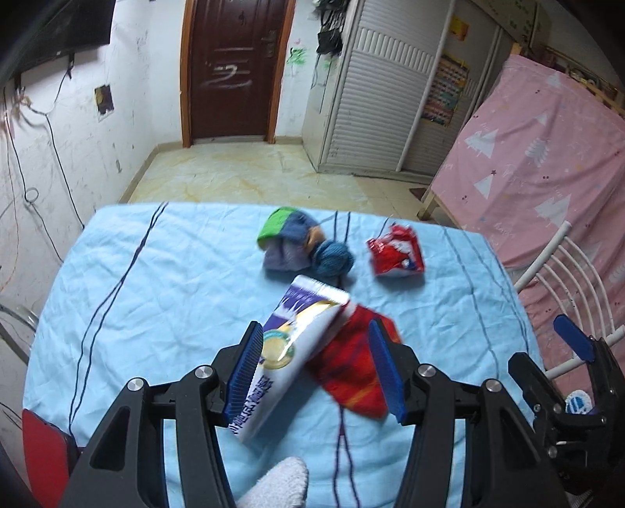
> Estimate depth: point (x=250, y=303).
about 0.185 metres
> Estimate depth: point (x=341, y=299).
about 0.163 metres
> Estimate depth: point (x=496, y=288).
about 0.251 metres
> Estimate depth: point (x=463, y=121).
about 1.638 metres
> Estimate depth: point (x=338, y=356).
about 0.151 metres
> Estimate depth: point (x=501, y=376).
about 0.170 metres
